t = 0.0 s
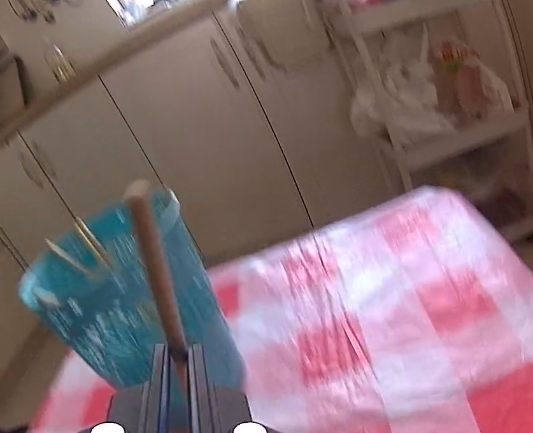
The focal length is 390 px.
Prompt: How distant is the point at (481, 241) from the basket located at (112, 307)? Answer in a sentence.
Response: I'd say 31.9 cm.

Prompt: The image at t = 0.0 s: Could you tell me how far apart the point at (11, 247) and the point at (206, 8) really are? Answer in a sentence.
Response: The distance is about 118.2 cm.

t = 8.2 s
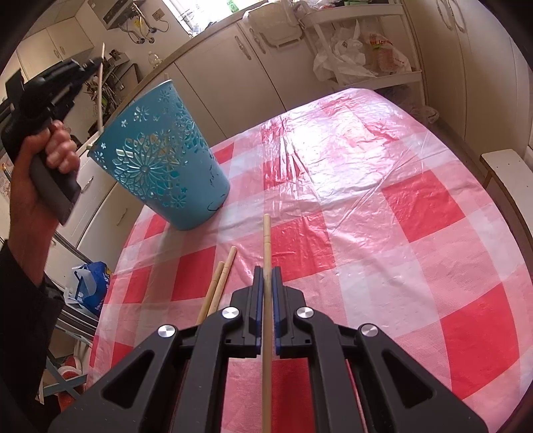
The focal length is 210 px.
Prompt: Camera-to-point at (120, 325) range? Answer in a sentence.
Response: It's roughly 19.5 cm from the lens.

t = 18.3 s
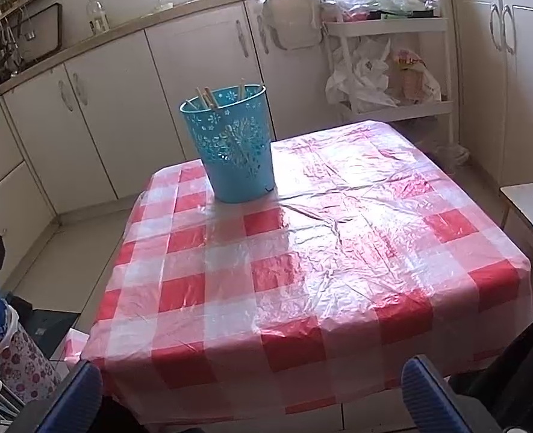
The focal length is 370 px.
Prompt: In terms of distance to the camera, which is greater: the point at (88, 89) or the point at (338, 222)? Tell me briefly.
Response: Farther: the point at (88, 89)

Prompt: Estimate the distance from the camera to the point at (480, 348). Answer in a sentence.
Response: It's 34.6 cm away.

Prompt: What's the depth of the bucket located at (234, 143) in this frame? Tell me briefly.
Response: About 52.1 cm from the camera.

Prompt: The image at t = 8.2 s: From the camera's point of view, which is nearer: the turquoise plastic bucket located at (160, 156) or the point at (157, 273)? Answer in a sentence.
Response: It's the turquoise plastic bucket located at (160, 156).

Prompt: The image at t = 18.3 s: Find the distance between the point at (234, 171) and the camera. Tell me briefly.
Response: 54.8 cm or so.

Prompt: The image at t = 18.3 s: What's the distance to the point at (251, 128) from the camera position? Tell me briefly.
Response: Close to 52.2 cm.

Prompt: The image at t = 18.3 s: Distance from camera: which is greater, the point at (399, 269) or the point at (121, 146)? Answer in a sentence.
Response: That would be the point at (121, 146).

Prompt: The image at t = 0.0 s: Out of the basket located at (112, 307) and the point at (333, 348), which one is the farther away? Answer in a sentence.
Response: The point at (333, 348) is the more distant one.

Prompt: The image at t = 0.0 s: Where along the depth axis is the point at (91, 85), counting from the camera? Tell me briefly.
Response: Around 101.3 cm.

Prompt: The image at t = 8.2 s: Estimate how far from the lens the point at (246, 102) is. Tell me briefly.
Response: Somewhere near 90.1 cm.

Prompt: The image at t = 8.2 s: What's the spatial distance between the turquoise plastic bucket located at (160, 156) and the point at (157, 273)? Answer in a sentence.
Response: They're about 14.3 cm apart.

